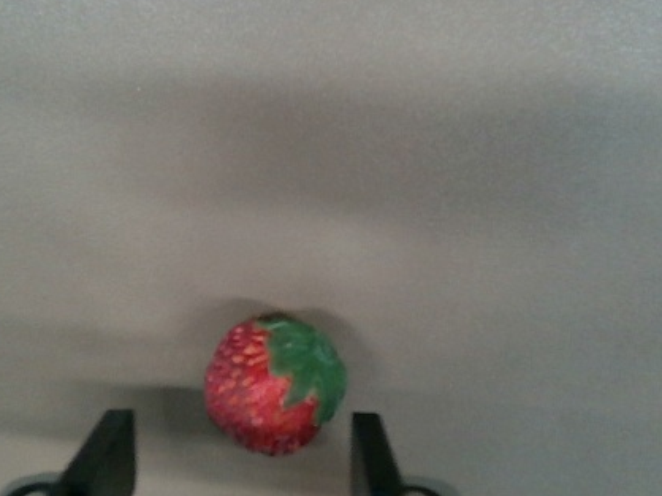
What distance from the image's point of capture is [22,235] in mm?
148

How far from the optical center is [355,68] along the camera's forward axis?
0.140m

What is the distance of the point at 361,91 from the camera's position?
142 millimetres

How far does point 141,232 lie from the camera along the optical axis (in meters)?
0.150

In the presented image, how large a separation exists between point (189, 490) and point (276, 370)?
0.199 ft

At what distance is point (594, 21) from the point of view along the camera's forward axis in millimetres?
140

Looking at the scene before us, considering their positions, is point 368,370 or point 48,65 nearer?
point 48,65

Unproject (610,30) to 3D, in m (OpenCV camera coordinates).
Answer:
(0.063, -0.049, 0.141)

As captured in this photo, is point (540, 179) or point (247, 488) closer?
point (540, 179)

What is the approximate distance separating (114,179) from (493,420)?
0.121 metres

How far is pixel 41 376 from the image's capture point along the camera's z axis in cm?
16.2

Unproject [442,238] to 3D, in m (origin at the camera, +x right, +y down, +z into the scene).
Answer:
(0.028, -0.003, 0.156)

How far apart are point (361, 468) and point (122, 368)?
7.0cm

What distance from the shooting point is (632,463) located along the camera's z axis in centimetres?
18.4

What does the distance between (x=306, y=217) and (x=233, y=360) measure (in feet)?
0.127

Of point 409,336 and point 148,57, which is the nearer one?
point 148,57

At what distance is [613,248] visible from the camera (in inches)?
6.30

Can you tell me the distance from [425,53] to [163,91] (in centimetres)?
6.1

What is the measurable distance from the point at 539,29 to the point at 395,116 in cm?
3.7

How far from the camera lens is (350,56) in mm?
138

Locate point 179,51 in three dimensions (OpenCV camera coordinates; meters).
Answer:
(-0.034, -0.045, 0.135)
